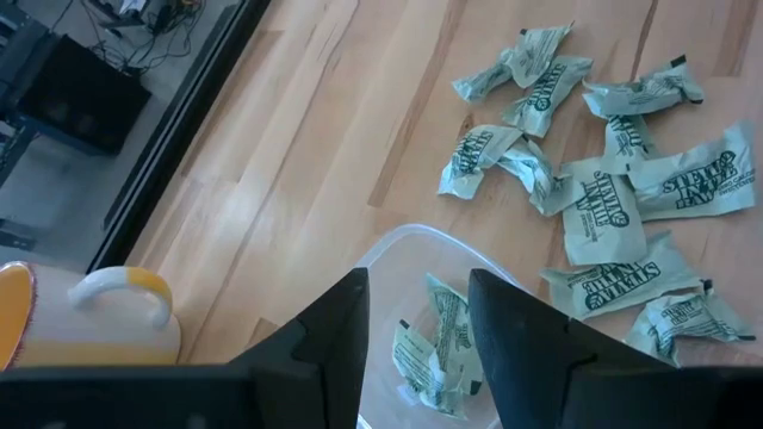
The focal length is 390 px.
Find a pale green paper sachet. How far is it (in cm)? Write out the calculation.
Location: (489, 138)
Opposite edges: (447, 193), (499, 127)
Span in pixels = sqrt((499 - 447)**2 + (193 - 127)**2) = 84 px
True span ~ 4.8 cm
Depth = focal length * true span / span in pixels = 390 * 4.8 / 84 = 22.3 cm
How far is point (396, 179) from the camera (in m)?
0.254
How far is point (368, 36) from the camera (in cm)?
32.0
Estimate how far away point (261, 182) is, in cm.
31.3
